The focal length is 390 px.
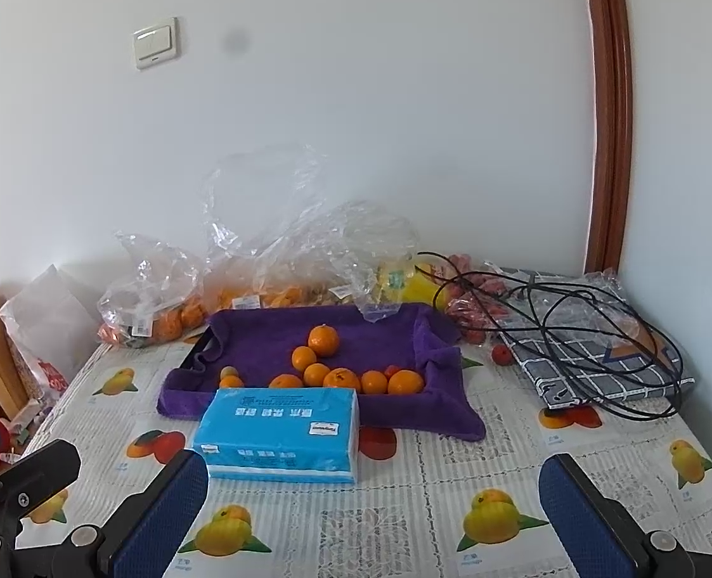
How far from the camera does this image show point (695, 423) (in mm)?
394

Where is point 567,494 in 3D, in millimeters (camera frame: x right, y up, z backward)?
(57, -54, -83)

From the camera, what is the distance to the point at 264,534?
0.290 metres

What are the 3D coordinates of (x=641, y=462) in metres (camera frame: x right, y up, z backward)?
(0.302, -0.172, -0.299)

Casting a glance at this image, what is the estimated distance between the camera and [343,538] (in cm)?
28.4

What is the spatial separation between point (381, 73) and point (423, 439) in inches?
21.85

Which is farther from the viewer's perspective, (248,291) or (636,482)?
(248,291)

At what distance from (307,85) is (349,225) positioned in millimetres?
311

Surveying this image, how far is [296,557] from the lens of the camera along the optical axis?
0.870 ft

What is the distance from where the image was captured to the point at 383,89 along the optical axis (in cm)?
59.2

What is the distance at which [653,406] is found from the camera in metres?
0.370

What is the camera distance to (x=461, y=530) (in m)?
0.277

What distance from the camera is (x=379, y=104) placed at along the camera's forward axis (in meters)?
0.603

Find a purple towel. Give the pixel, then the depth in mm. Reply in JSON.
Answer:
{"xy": [265, 343], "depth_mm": 570}

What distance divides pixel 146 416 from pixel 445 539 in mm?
393

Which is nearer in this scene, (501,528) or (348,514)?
(501,528)

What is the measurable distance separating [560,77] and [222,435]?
0.754 metres

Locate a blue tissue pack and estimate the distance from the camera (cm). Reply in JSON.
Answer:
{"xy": [281, 435], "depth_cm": 32.9}

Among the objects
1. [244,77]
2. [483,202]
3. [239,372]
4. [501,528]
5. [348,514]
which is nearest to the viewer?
[501,528]
